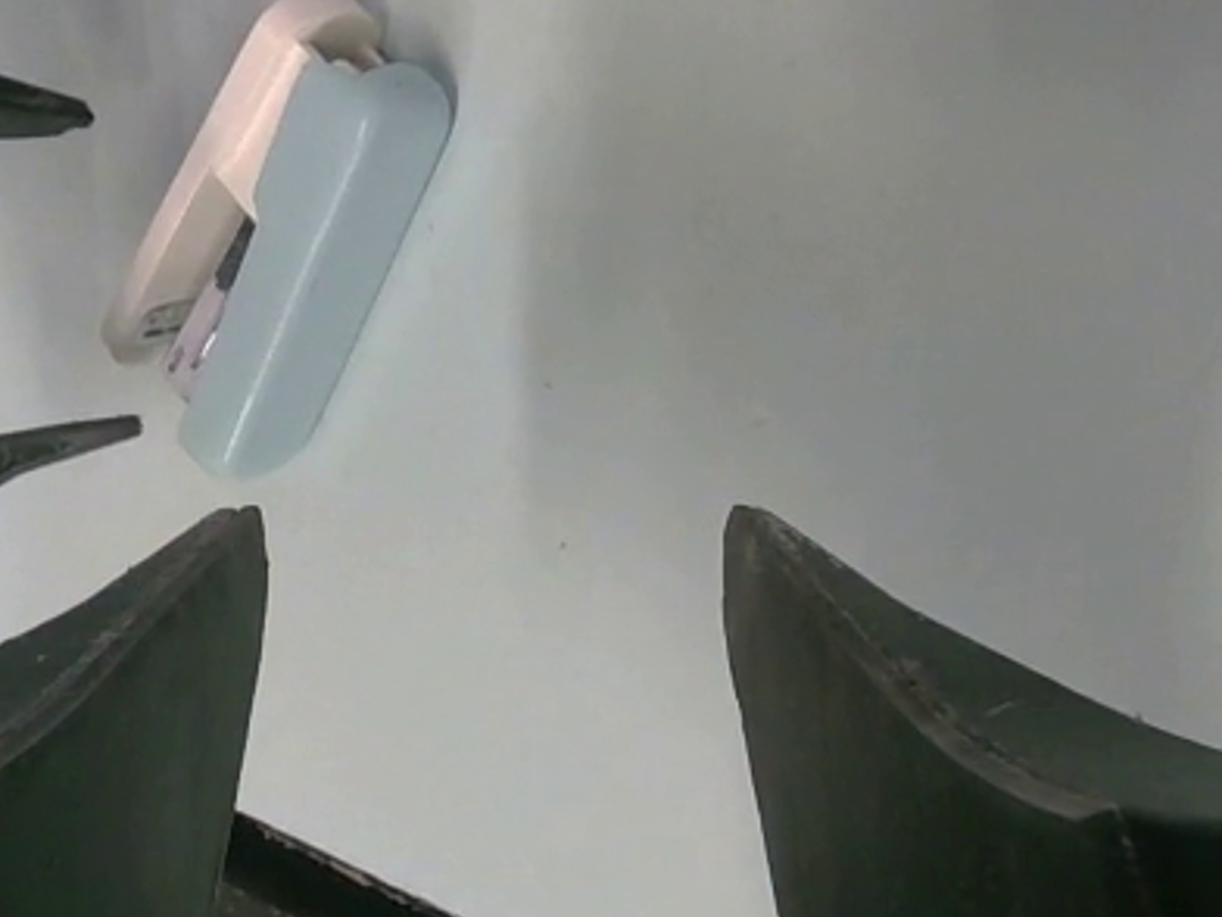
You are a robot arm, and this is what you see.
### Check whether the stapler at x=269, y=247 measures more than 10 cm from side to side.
No

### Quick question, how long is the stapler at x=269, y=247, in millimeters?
That's around 101 mm.

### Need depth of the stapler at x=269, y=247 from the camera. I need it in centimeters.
Its depth is about 25.3 cm.

